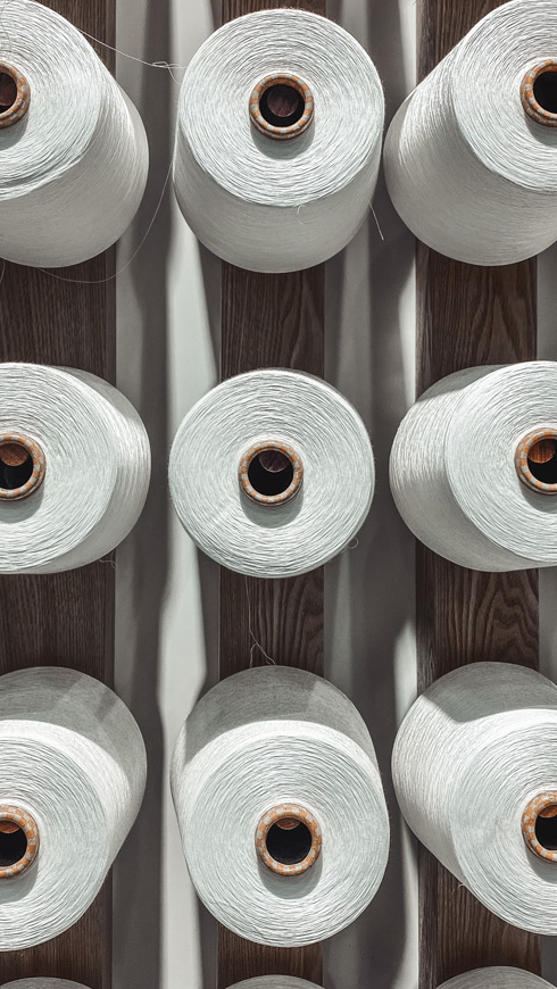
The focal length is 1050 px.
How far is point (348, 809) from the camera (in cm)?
72.4
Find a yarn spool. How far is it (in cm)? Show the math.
Position in the image: (280, 807)
Edges: (257, 668), (302, 944)
Size in the image = sqrt((302 - 257)^2 + (944 - 668)^2) = 280 px
True size ≈ 19.2 cm
Depth = focal length * true size / size in the image = 1050 * 19.2 / 280 = 72.0 cm
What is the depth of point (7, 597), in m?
0.839
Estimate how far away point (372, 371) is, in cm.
86.8
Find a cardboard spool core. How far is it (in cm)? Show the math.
Position in the image: (288, 839)
Edges: (284, 804), (291, 874)
Size in the image = sqrt((291 - 284)^2 + (874 - 804)^2) = 70 px
True size ≈ 4.9 cm
Depth = focal length * true size / size in the image = 1050 * 4.9 / 70 = 73.5 cm
